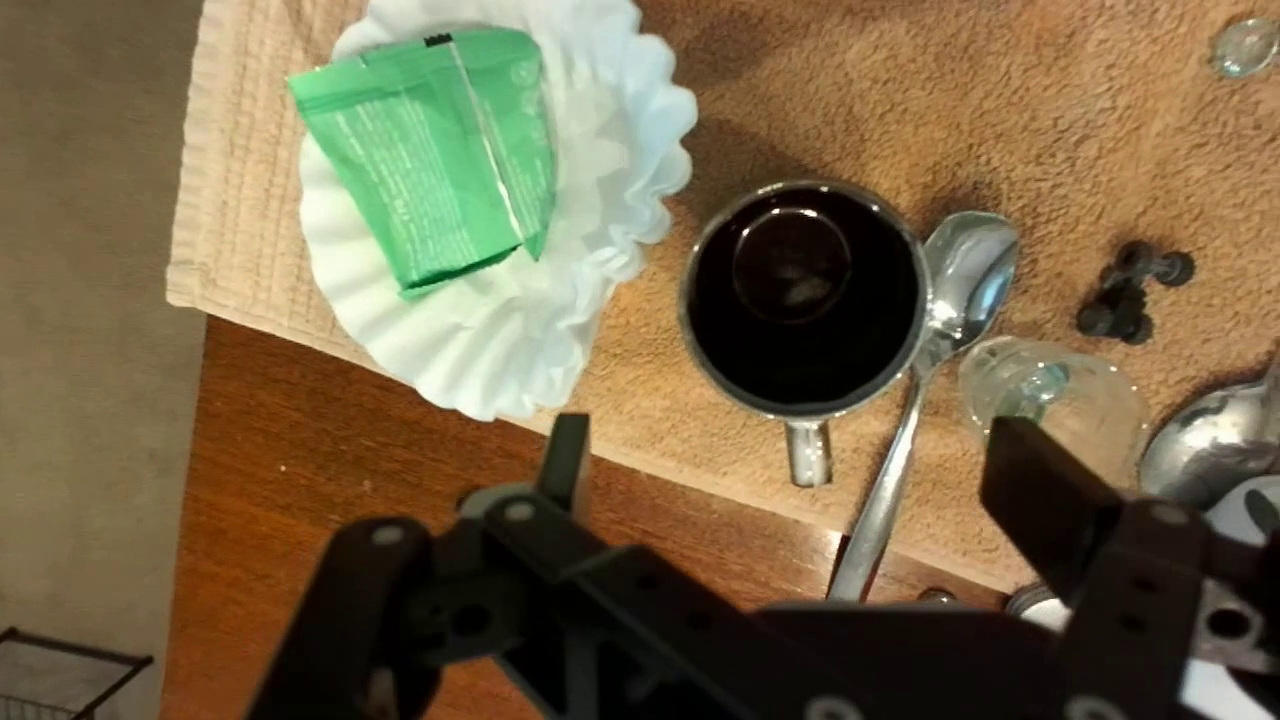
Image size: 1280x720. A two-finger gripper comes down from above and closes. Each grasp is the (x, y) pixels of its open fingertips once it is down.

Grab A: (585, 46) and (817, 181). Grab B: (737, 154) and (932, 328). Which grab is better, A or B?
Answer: B

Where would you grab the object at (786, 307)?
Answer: [[652, 292], [900, 384]]

